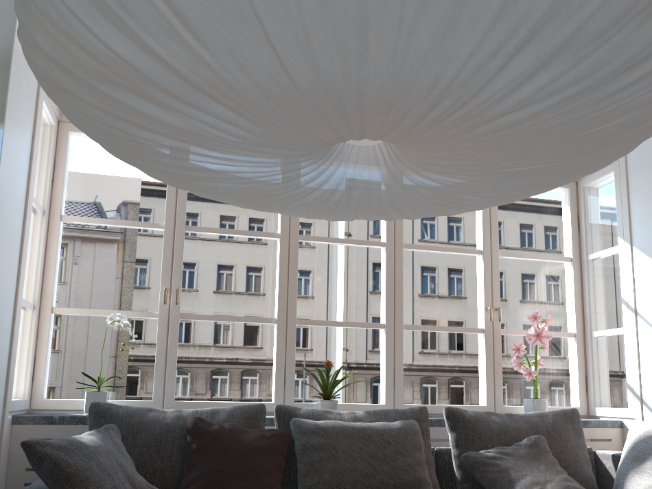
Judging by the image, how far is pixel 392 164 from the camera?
149cm

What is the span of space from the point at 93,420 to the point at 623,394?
49299mm

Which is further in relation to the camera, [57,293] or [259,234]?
[57,293]

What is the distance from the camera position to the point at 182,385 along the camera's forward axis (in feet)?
187

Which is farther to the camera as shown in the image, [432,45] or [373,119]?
[373,119]

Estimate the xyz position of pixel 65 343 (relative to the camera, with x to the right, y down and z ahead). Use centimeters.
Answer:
(-2434, 925, 5658)

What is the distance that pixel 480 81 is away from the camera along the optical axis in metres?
1.04

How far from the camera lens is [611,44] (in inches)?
39.3

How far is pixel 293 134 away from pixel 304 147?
0.08 m

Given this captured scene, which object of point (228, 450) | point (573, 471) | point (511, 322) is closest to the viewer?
point (228, 450)

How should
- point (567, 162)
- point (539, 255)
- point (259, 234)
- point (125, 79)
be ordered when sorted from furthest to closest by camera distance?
point (539, 255), point (259, 234), point (567, 162), point (125, 79)

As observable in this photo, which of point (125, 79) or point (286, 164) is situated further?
point (286, 164)

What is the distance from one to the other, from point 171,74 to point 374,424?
7.32 ft

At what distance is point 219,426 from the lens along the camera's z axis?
2.74 metres

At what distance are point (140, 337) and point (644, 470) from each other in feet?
194

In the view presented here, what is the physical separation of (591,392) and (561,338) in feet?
162

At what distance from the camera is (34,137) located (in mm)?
3077

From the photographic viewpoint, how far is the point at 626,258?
12.4 ft

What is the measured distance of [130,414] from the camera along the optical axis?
277cm

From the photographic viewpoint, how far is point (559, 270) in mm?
50922

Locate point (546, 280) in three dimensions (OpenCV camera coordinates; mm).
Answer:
(18692, 3083, 51035)

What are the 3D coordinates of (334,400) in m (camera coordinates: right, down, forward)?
(0.05, 0.89, 3.39)

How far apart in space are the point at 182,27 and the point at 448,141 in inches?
22.1
